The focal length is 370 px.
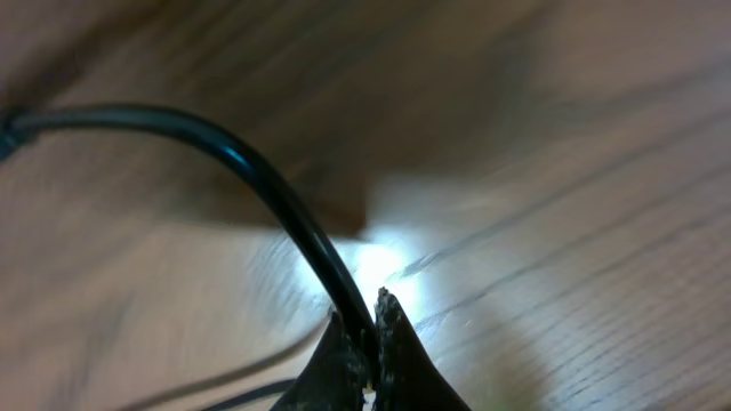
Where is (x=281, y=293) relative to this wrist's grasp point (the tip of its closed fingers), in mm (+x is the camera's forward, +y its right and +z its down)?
(33, -28, -4)

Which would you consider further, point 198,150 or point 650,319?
point 650,319

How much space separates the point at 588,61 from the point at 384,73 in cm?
6.1

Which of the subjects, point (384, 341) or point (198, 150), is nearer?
point (384, 341)

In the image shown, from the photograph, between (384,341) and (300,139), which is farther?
(300,139)

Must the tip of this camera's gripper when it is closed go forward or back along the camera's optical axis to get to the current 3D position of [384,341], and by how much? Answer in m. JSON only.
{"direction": "back", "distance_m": 0.021}

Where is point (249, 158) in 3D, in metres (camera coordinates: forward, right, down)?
(0.108, -0.033, -0.013)

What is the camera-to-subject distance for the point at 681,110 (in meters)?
0.116

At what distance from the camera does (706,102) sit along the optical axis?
4.54 inches

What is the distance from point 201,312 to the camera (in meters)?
0.128

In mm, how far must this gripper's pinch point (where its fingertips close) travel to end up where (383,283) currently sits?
35

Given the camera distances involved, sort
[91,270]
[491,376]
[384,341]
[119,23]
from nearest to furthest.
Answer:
[384,341] → [119,23] → [91,270] → [491,376]

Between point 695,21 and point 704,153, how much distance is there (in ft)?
0.138

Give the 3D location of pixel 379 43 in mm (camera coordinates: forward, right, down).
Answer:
(104, 5, -45)

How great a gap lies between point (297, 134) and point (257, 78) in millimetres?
19

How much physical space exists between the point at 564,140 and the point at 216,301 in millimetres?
127

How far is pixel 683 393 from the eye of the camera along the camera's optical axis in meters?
0.153

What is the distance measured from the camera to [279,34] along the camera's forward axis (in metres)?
0.102

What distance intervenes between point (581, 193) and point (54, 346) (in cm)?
18.9

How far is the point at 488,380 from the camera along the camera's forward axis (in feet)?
0.477

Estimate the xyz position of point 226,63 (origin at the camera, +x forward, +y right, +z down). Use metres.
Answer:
(0.104, -0.038, -0.039)

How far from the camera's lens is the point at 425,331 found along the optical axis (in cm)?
13.6

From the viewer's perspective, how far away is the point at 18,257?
0.386ft

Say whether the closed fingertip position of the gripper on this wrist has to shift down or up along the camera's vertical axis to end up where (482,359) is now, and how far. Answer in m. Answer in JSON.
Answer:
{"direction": "down", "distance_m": 0.025}

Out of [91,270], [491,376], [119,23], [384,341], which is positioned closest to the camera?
[384,341]

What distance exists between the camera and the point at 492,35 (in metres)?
0.106

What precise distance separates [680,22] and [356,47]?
0.095 meters
